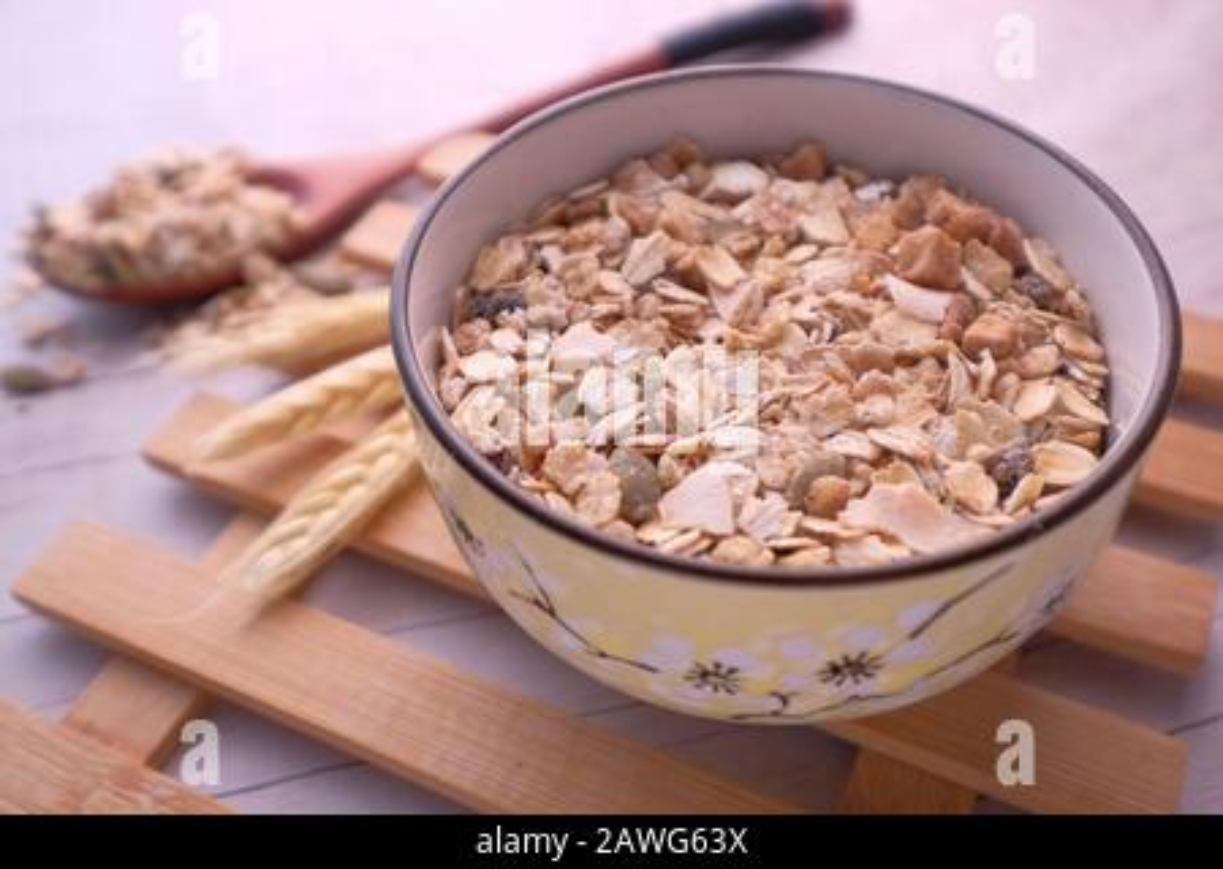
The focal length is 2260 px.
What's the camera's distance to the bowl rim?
approx. 30.7 cm

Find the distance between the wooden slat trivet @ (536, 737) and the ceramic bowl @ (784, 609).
approx. 6.8 cm

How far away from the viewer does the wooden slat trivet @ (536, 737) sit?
approx. 36.4 cm

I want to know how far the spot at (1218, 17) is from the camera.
approx. 50.1 cm

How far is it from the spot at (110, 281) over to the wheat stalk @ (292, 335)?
approx. 4.6 cm

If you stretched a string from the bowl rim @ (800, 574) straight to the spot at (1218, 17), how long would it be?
approx. 24.9 cm

